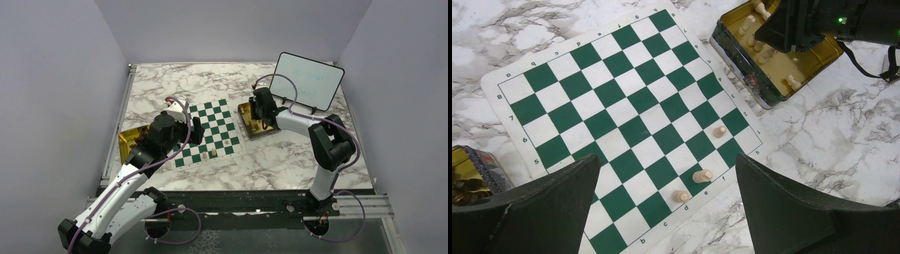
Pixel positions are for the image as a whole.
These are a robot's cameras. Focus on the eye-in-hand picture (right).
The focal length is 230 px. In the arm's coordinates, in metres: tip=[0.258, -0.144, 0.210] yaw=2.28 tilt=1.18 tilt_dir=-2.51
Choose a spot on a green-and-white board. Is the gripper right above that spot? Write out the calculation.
Green-and-white board: at (610, 95)
Where the gripper would land: (649, 182)
Offset right in the image ≈ -0.065 m
Offset up in the image ≈ 0.131 m
Image right, in the arm's axes = (cos(yaw), sin(yaw)) = (cos(2.28), sin(2.28)) = (-0.651, 0.759)
Image up, in the arm's axes = (-sin(yaw), cos(yaw)) = (-0.759, -0.651)
Move = offset right · image right + offset up · image up = -0.065 · (-0.651, 0.759) + 0.131 · (-0.759, -0.651) = (-0.057, -0.135) m
New position = tip + move = (0.258, -0.144) + (-0.057, -0.135) = (0.201, -0.279) m
Length of the move = √((-0.057)² + (-0.135)²) = 0.147 m
Lined up (within 0.02 m)? 0.147 ≥ 0.02, so no
